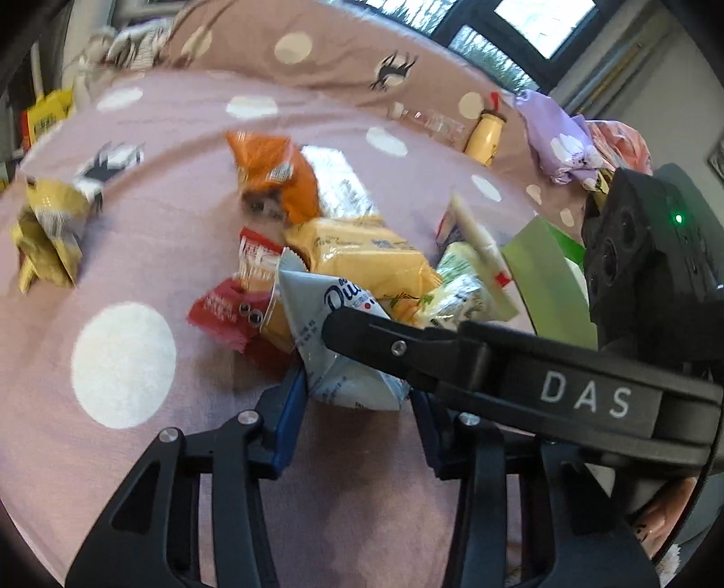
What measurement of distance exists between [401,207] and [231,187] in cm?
16.3

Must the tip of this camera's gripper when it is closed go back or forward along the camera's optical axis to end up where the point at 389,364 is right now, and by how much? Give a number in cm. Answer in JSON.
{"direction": "back", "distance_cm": 5.1}

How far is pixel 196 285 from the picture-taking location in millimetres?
141

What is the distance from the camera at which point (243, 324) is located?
0.123 meters

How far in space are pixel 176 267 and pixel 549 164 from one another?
0.758 metres

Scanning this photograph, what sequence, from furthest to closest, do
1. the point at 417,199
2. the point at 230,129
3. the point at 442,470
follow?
1. the point at 417,199
2. the point at 230,129
3. the point at 442,470

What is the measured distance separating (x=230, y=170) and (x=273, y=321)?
157 mm

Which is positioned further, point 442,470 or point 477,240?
point 477,240

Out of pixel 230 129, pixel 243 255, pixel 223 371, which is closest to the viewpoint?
pixel 223 371

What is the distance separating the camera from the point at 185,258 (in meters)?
0.146

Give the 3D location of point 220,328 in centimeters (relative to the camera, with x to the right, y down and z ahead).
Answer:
(-6.6, 1.5, 11.6)

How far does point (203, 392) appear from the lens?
113 mm

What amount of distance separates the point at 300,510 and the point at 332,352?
8.1cm

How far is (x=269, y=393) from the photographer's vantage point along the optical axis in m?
0.087

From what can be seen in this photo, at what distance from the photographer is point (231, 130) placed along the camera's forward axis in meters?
0.224

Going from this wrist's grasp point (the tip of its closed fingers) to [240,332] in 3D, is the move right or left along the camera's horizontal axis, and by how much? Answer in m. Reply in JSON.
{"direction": "left", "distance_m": 0.057}

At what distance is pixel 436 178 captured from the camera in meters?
0.353

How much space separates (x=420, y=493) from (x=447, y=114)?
63.2cm

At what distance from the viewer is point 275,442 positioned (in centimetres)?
6.8

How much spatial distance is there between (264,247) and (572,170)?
75.5cm

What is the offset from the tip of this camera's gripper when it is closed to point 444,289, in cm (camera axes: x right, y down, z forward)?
(5.1, -3.9, 3.8)

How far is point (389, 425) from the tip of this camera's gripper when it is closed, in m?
0.043

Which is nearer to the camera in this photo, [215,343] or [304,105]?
[215,343]

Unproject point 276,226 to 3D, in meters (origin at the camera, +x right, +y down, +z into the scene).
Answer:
(-0.062, -0.050, 0.189)

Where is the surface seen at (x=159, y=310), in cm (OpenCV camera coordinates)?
(-11.2, 0.8, 12.3)

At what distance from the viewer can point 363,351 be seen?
0.087 meters

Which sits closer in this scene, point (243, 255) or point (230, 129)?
point (243, 255)
